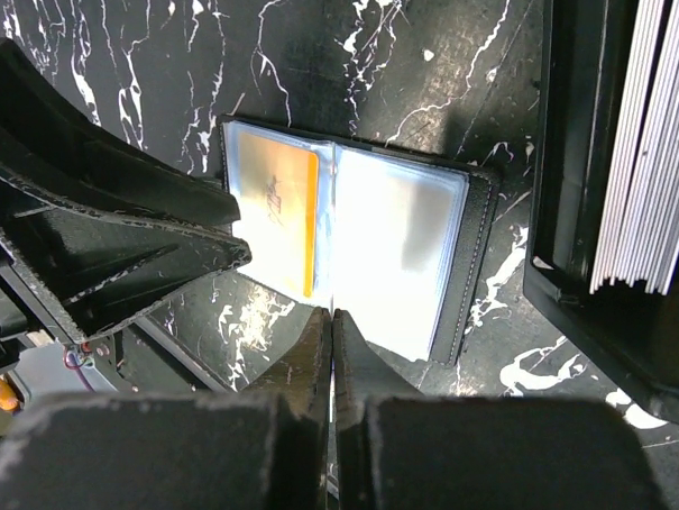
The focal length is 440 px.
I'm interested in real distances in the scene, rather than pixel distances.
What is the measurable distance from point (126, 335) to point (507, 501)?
0.47 meters

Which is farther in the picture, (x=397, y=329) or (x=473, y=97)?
(x=397, y=329)

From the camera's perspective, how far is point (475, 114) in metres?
0.17

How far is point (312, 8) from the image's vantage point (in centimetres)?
19.6

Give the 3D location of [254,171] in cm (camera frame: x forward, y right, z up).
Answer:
(24.1, -4.7, 4.6)

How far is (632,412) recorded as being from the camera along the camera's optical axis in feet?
0.60

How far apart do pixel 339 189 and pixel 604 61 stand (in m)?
0.13

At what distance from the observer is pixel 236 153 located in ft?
0.81

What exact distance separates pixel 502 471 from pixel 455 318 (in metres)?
0.19

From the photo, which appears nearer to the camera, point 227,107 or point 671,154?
point 671,154

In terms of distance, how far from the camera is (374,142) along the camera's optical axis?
20.4 cm

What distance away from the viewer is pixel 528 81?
0.523 ft

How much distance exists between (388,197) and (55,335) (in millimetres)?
155

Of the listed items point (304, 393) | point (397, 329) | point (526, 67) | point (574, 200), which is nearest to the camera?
point (304, 393)

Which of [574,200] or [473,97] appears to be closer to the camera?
[574,200]

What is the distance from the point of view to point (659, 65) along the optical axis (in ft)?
0.31

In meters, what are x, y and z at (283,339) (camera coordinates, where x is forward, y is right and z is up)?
(0.299, -0.038, -0.058)

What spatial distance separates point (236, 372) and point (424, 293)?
0.644 feet

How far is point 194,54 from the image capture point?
0.807ft

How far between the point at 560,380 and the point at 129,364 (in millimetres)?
423

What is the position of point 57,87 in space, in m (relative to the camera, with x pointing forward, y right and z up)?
(0.339, -0.219, 0.130)

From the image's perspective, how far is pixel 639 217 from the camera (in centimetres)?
10.6

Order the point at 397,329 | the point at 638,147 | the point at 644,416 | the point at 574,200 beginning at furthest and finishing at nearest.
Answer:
the point at 397,329
the point at 644,416
the point at 574,200
the point at 638,147
